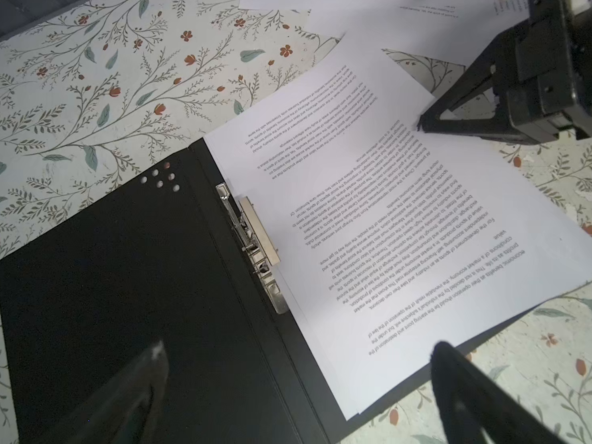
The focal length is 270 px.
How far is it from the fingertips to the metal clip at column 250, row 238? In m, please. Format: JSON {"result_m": 0.185}
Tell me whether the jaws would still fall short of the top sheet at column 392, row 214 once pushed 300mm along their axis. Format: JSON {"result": false}
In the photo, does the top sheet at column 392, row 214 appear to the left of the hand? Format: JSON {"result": false}
